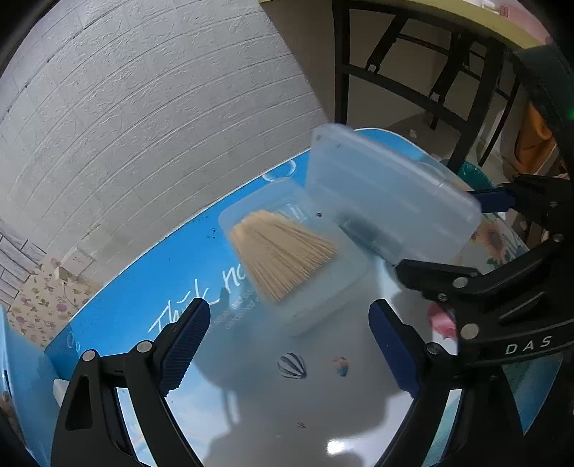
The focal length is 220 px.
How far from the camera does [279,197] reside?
0.185 m

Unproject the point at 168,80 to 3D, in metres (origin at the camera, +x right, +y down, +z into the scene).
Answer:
(-0.269, -0.353, 0.365)

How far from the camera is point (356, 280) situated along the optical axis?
142 mm

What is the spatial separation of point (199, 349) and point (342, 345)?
0.099 metres

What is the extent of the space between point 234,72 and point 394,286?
0.573 m

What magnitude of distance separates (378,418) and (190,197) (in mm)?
701

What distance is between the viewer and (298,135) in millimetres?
723

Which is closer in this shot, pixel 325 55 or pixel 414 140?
pixel 325 55

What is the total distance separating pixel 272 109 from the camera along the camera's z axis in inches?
23.20

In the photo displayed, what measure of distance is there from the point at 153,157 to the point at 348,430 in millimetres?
638

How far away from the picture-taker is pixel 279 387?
0.116 metres

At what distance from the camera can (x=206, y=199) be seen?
2.269 ft

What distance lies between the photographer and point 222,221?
0.183 metres

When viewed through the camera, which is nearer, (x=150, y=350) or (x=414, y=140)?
(x=150, y=350)

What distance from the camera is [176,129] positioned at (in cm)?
47.0

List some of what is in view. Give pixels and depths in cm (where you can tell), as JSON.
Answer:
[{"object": "blue printed table", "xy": [143, 287], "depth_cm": 16.3}, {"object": "clear plastic box", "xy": [305, 265]}, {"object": "black-framed side table", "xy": [431, 70]}, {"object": "blue chair", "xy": [20, 395]}]

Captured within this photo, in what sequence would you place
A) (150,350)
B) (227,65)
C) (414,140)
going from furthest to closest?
(414,140)
(227,65)
(150,350)

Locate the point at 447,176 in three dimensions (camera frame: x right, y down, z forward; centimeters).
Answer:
(16.8, -6.2, 18.2)
